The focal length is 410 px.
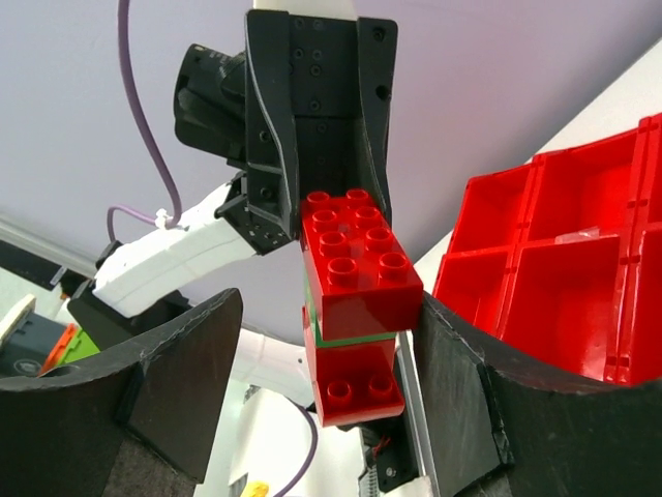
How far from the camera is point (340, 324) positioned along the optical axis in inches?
4.78

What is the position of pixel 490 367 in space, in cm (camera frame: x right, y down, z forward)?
(2.9, 2.3, 7.8)

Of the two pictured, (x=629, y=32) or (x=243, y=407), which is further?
(x=243, y=407)

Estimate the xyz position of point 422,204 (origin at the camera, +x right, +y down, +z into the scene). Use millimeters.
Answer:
(153, -76, 742)

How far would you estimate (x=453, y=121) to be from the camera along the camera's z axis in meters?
0.653

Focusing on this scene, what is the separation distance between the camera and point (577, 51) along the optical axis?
0.596 m

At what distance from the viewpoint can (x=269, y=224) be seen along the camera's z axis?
0.339 meters

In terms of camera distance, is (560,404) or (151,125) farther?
(151,125)

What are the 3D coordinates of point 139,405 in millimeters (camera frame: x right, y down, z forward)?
(-38, 30, 76)

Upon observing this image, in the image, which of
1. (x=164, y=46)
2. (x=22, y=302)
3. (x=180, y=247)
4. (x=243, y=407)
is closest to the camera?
(x=180, y=247)

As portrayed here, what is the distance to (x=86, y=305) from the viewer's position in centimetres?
40.5

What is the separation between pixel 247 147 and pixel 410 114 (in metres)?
0.484

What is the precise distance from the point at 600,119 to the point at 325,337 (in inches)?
23.75

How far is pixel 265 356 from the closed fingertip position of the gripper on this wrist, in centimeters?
39.3

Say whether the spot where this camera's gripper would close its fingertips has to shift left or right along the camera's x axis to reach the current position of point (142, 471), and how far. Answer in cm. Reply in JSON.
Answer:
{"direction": "left", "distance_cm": 3.3}

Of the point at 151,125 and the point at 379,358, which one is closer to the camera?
the point at 379,358

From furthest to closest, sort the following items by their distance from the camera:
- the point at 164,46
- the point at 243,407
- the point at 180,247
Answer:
the point at 243,407 > the point at 164,46 > the point at 180,247

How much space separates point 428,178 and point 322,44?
52.8 centimetres

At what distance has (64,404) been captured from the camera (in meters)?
0.056

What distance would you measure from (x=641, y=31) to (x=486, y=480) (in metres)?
0.746

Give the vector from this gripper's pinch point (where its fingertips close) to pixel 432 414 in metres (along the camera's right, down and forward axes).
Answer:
(0.031, 0.027, -0.039)

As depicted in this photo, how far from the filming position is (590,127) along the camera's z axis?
566 mm

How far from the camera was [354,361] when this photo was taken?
146 millimetres

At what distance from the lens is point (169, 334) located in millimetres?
98

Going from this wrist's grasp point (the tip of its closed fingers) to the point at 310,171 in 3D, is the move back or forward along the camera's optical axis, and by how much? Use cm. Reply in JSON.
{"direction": "forward", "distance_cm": 7.7}

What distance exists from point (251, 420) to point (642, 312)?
3.034 feet

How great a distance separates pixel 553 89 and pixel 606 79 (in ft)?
0.261
